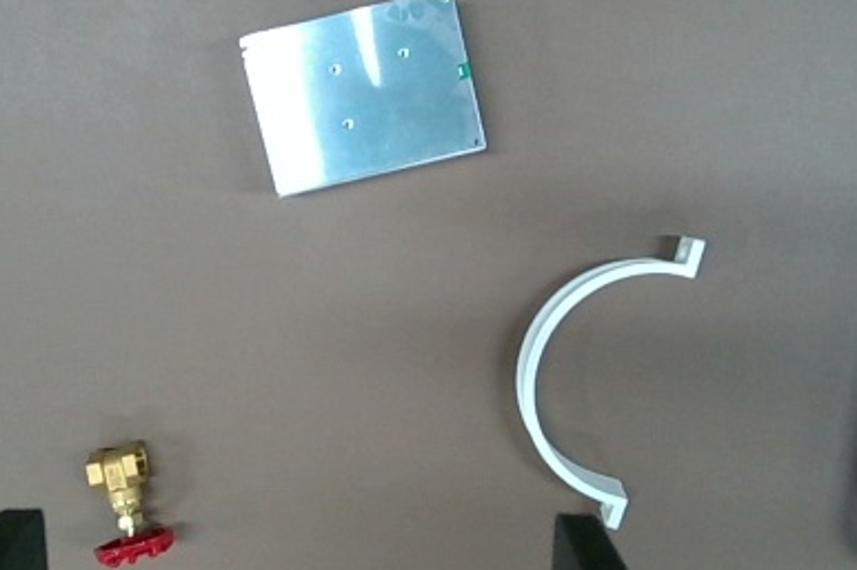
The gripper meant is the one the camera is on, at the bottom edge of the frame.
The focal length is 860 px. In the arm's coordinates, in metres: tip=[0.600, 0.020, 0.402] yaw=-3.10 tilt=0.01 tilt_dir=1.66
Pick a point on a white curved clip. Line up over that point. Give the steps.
White curved clip: pixel (684, 265)
Going straight down, the gripper lands at: (338, 269)
Gap right in the picture ≈ 0.219 m
Gap up in the picture ≈ 0.003 m
Picture right, in the arm's axes = (cos(yaw), sin(yaw)) = (cos(-3.10), sin(-3.10)) = (-0.999, -0.042)
Picture up, in the arm's axes = (-sin(yaw), cos(yaw)) = (0.042, -0.999)
Move = gap right × picture right + gap up × picture up = 0.219 × (-0.999, -0.042) + 0.003 × (0.042, -0.999) = (-0.219, -0.012) m
New position = tip + move = (0.600, 0.020) + (-0.219, -0.012) = (0.381, 0.008) m
Length of the move = √((-0.219)² + (-0.012)²) = 0.219 m
Lined up to begin with (within 0.02 m)? 0.219 ≥ 0.02, so no
